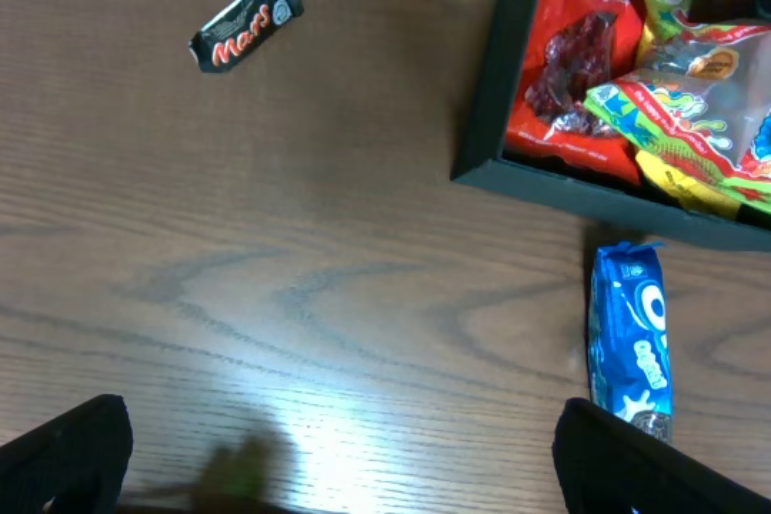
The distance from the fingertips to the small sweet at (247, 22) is 28.6cm.
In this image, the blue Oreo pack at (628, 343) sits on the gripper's right.
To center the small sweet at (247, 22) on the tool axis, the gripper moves 6.0cm left and 7.8cm up.
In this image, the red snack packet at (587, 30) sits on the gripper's right.
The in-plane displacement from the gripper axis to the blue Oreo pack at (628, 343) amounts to 19.0cm right and 11.1cm down.
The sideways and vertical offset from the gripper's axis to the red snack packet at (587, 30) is 15.8cm right and 7.3cm up.
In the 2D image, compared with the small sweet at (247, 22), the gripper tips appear lower.
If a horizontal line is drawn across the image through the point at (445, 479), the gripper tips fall above it.
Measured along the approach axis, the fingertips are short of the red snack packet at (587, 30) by 25.4cm.
